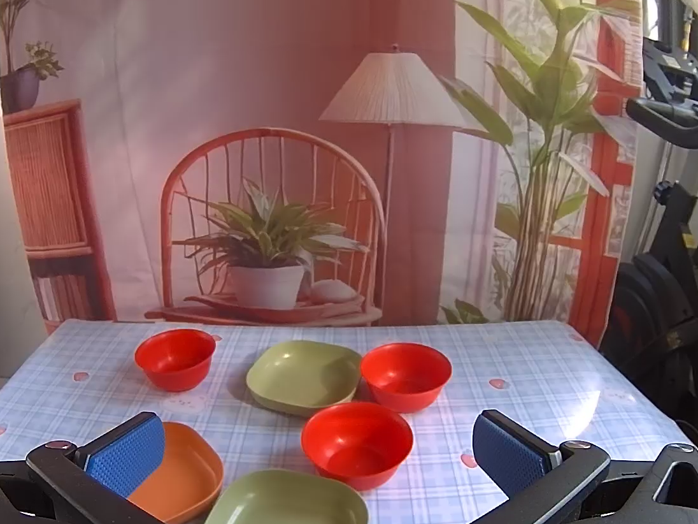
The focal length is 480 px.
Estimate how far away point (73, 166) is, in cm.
78.8
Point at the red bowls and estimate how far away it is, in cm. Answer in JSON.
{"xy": [358, 443], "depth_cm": 53.6}
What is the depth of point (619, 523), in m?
0.057
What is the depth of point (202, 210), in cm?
83.1
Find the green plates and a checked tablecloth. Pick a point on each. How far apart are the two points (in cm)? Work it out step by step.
Green plates: pixel (304, 377), depth ≈ 66.7 cm
Checked tablecloth: pixel (519, 405), depth ≈ 59.1 cm
Difference across the image ≈ 29.2 cm
Depth difference = 66.7 - 59.1 = 7.6 cm
Distance = √(difference across the image² + depth difference²) = √(29.2² + 7.6²) = 30.2 cm
